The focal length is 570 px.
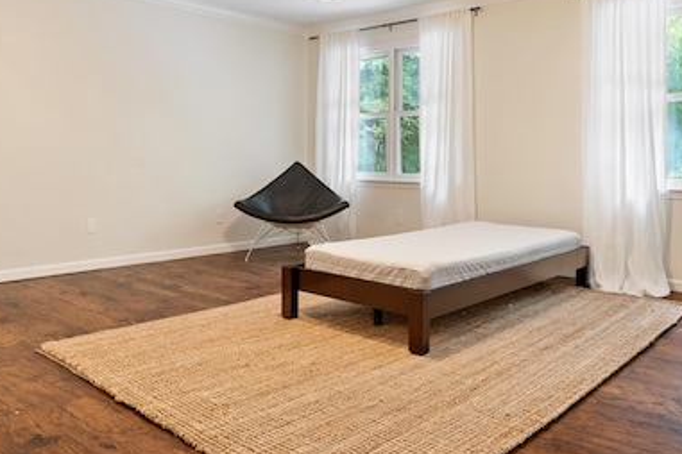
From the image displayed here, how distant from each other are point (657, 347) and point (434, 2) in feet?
12.2

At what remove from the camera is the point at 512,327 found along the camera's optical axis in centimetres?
321

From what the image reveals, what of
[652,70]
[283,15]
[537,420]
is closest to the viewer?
[537,420]

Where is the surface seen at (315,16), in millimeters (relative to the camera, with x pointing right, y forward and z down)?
(-250, 5922, -2220)

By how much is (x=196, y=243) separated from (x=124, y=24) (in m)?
2.12

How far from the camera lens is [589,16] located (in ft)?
13.7

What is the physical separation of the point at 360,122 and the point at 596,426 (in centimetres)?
458

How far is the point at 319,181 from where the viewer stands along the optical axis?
609 cm

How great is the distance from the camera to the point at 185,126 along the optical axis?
5.64m

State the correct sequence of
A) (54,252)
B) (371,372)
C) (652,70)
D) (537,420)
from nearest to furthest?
1. (537,420)
2. (371,372)
3. (652,70)
4. (54,252)

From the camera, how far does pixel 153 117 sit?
17.8 feet

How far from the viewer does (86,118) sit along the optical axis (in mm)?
5006

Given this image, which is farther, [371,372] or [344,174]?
[344,174]

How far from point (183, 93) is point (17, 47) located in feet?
4.59

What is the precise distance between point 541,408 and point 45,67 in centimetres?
449

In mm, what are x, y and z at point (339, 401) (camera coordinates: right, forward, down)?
(4, 2307, 677)

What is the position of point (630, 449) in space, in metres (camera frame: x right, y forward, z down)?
(0.97, 1.86, 0.74)

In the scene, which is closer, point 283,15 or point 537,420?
point 537,420

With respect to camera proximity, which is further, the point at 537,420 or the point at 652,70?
the point at 652,70

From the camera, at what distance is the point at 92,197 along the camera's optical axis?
200 inches

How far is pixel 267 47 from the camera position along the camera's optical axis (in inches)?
244

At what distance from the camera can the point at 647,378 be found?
8.07 ft

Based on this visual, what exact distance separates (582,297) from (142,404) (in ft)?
9.50
